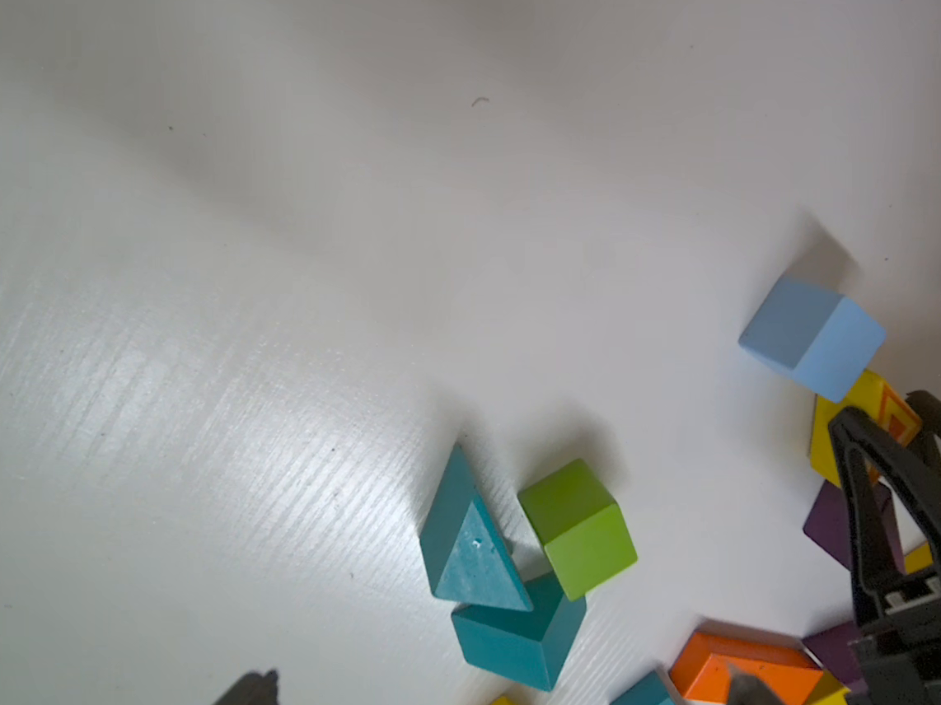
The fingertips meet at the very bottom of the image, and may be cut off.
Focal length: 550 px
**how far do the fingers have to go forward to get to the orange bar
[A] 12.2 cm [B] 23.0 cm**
[A] 12.2 cm

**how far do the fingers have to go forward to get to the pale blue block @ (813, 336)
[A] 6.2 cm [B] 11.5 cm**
[B] 11.5 cm

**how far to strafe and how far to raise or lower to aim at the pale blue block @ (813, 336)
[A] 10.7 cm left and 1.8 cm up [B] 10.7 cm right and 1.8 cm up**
[B] 10.7 cm right and 1.8 cm up

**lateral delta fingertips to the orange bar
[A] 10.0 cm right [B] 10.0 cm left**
[A] 10.0 cm right

